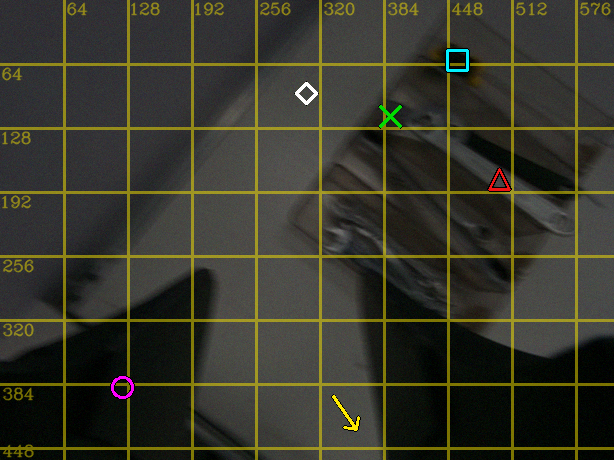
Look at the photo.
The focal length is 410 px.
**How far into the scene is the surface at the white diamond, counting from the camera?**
around 48.7 centimeters

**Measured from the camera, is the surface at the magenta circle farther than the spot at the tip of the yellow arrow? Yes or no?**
no

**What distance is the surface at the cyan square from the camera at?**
around 46.7 centimeters

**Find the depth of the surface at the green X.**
around 47.7 centimeters

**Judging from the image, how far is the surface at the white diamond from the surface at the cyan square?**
around 17.7 centimeters

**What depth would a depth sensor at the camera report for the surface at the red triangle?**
around 43.7 centimeters

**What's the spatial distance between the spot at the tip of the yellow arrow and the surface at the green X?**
around 35.5 centimeters

